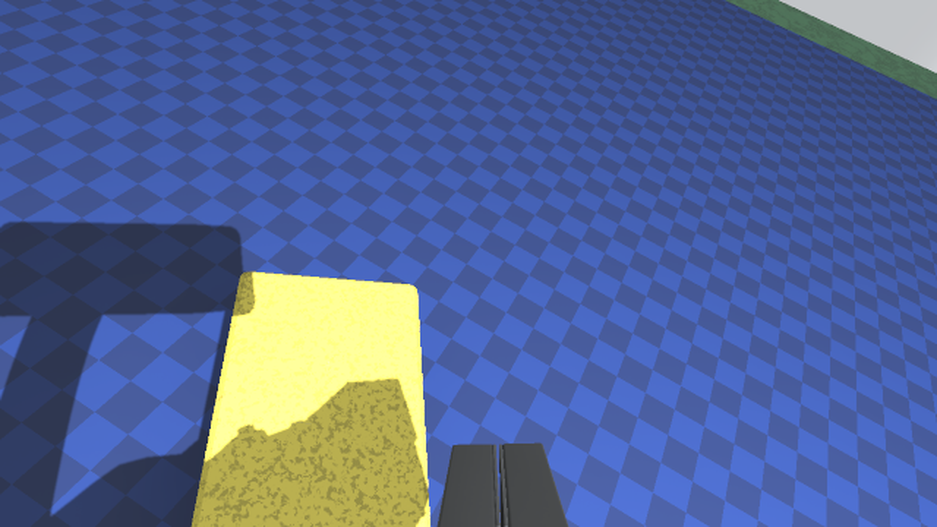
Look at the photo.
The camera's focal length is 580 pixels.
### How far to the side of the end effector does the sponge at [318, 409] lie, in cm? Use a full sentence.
Relative to the jaws, the side-to-side position of the sponge at [318, 409] is 5.7cm to the left.

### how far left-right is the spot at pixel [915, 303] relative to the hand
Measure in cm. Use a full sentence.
The sideways correction needed to align the end effector with the spot at pixel [915, 303] is 28.4cm to the right.

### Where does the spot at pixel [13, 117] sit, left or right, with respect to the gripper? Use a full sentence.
Measured against the claw, the spot at pixel [13, 117] lies left.

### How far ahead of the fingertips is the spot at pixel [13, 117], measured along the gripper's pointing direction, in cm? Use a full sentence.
Along where the gripper points, the separation between its tips and the spot at pixel [13, 117] is 19.1cm.

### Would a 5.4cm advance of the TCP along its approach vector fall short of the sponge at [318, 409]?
yes

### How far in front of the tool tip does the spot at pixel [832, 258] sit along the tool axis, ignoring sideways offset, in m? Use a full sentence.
The approach depth from the fingertips to the spot at pixel [832, 258] is about 0.280m.

